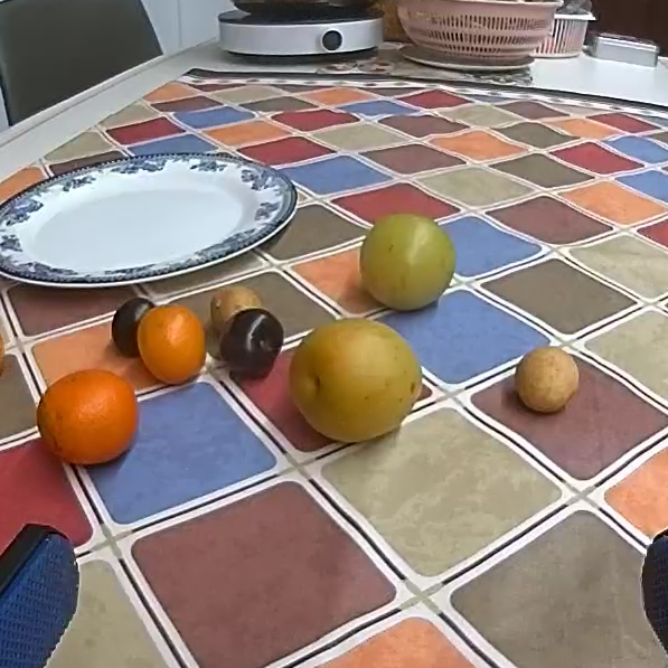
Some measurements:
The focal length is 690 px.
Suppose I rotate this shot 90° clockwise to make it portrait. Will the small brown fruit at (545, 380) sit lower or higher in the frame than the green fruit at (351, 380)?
lower

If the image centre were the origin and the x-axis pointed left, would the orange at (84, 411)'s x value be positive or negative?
positive

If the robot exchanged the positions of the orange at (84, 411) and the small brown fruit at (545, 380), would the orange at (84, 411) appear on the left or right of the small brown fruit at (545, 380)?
right

